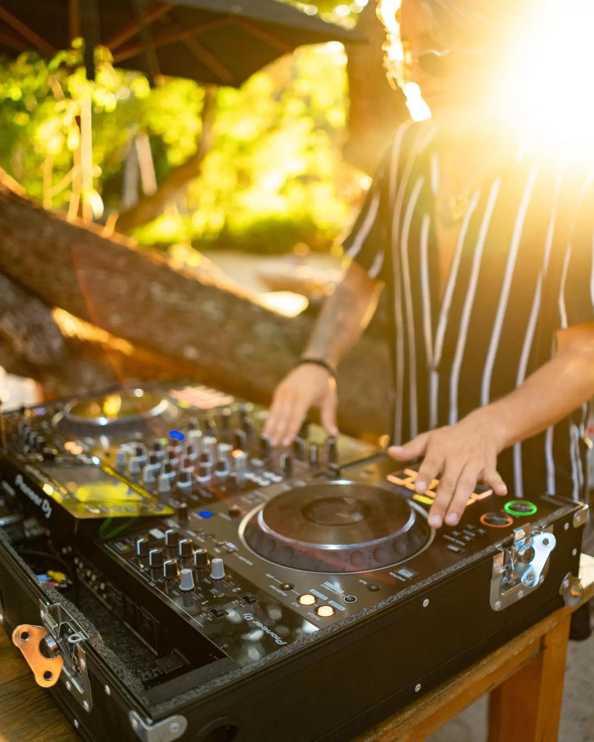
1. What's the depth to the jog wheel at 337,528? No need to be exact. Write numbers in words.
three feet
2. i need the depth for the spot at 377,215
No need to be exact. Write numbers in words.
five feet
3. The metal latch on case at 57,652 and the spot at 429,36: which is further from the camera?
the spot at 429,36
